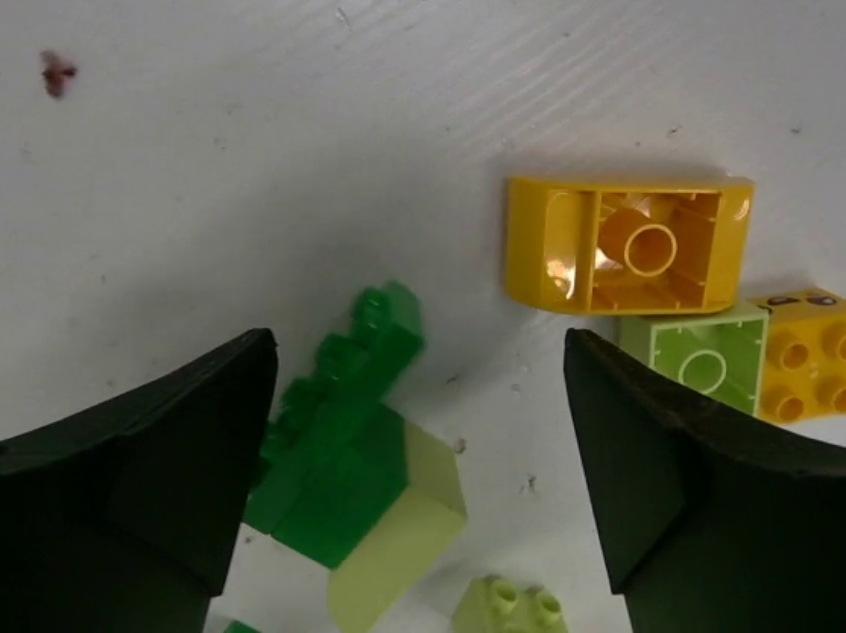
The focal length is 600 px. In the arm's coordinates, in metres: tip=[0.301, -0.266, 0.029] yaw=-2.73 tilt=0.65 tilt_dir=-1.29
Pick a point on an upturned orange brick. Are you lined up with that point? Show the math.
Upturned orange brick: at (623, 246)
Where the gripper would land if lowered vertically: (415, 341)
Error right in the picture ≈ 0.050 m
Error up in the picture ≈ 0.024 m
Picture right, in the arm's axes = (cos(yaw), sin(yaw)) = (cos(-2.73), sin(-2.73)) = (-0.916, -0.400)
Picture up, in the arm's axes = (-sin(yaw), cos(yaw)) = (0.400, -0.916)
Move = error right · picture right + error up · picture up = 0.050 · (-0.916, -0.400) + 0.024 · (0.400, -0.916) = (-0.036, -0.042) m
New position = tip + move = (0.301, -0.266) + (-0.036, -0.042) = (0.265, -0.308) m
Distance to move = √((-0.036)² + (-0.042)²) = 0.055 m
Lined up (within 0.02 m)? 0.055 ≥ 0.02, so no
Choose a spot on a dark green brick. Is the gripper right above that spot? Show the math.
Dark green brick: at (336, 434)
Where the gripper would land if lowered vertically: (415, 341)
Error right in the picture ≈ -0.020 m
Error up in the picture ≈ -0.015 m
Picture right, in the arm's axes = (cos(yaw), sin(yaw)) = (cos(-2.73), sin(-2.73)) = (-0.916, -0.400)
Picture up, in the arm's axes = (-sin(yaw), cos(yaw)) = (0.400, -0.916)
Move = error right · picture right + error up · picture up = -0.020 · (-0.916, -0.400) + (-0.015) · (0.400, -0.916) = (0.012, 0.022) m
New position = tip + move = (0.301, -0.266) + (0.012, 0.022) = (0.313, -0.244) m
Distance to move = √(0.012² + 0.022²) = 0.025 m
Lined up (within 0.02 m)? 0.025 ≥ 0.02, so no
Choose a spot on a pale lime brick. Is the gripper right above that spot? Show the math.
Pale lime brick: at (406, 536)
Where the gripper would land if lowered vertically: (415, 341)
Error right in the picture ≈ -0.004 m
Error up in the picture ≈ -0.045 m
Picture right, in the arm's axes = (cos(yaw), sin(yaw)) = (cos(-2.73), sin(-2.73)) = (-0.916, -0.400)
Picture up, in the arm's axes = (-sin(yaw), cos(yaw)) = (0.400, -0.916)
Move = error right · picture right + error up · picture up = -0.004 · (-0.916, -0.400) + (-0.045) · (0.400, -0.916) = (-0.014, 0.043) m
New position = tip + move = (0.301, -0.266) + (-0.014, 0.043) = (0.287, -0.223) m
Distance to move = √((-0.014)² + 0.043²) = 0.045 m
Lined up (within 0.02 m)? 0.045 ≥ 0.02, so no
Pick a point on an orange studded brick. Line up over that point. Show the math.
Orange studded brick: at (811, 354)
Where the gripper would land if lowered vertically: (415, 341)
Error right in the picture ≈ 0.104 m
Error up in the picture ≈ -0.007 m
Picture right, in the arm's axes = (cos(yaw), sin(yaw)) = (cos(-2.73), sin(-2.73)) = (-0.916, -0.400)
Picture up, in the arm's axes = (-sin(yaw), cos(yaw)) = (0.400, -0.916)
Move = error right · picture right + error up · picture up = 0.104 · (-0.916, -0.400) + (-0.007) · (0.400, -0.916) = (-0.098, -0.035) m
New position = tip + move = (0.301, -0.266) + (-0.098, -0.035) = (0.203, -0.301) m
Distance to move = √((-0.098)² + (-0.035)²) = 0.104 m
Lined up to begin with (within 0.02 m)? 0.104 ≥ 0.02, so no
